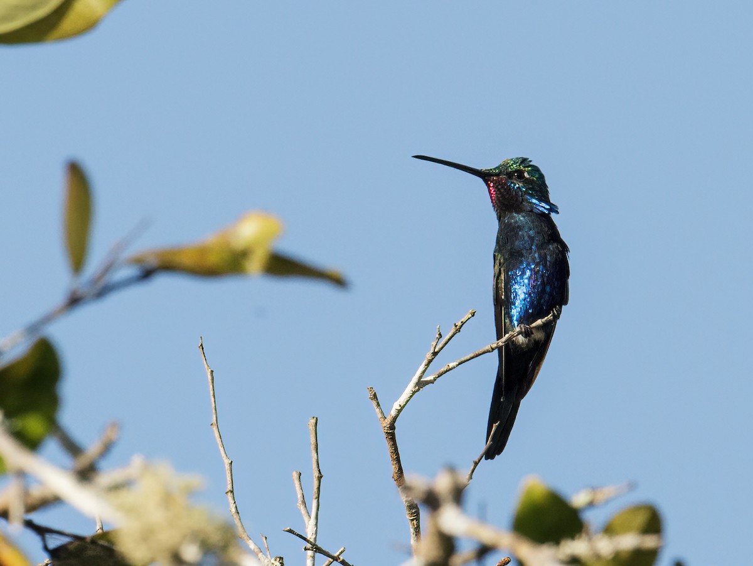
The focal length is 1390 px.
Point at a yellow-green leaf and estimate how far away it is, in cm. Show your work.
Pixel: (234, 254)
Endpoints: (130, 257), (341, 275)
Span in pixels = √((341 − 130)² + (275 − 257)²) = 212 px
Real span ≈ 5.4 cm
Distance from the camera = focal length × real span / span in pixels = 1390 × 5.4 / 212 = 35.4 cm
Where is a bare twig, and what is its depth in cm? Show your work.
Pixel: (418, 387)
Endpoints: (411, 547), (474, 312)
Span in pixels = √((474 − 411)² + (547 − 312)²) = 243 px
Real span ≈ 9.2 cm
Distance from the camera = focal length × real span / span in pixels = 1390 × 9.2 / 243 = 52.6 cm
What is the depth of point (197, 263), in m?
0.35
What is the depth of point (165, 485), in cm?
35.0
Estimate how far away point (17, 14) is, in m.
0.39
